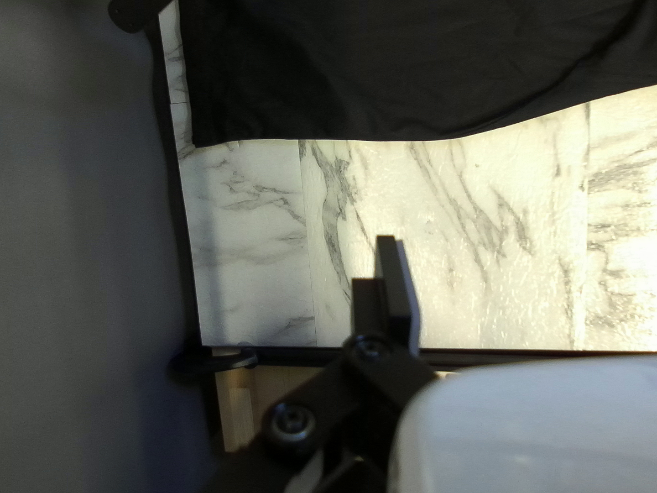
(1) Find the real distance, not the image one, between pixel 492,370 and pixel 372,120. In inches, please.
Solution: roughly 19.4 in
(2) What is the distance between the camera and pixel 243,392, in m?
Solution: roughly 0.660 m
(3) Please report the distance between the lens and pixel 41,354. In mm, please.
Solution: roughly 446 mm
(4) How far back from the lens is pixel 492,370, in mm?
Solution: roughly 77 mm
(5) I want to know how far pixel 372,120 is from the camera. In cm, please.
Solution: roughly 54.4 cm
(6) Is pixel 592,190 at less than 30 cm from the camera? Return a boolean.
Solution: false
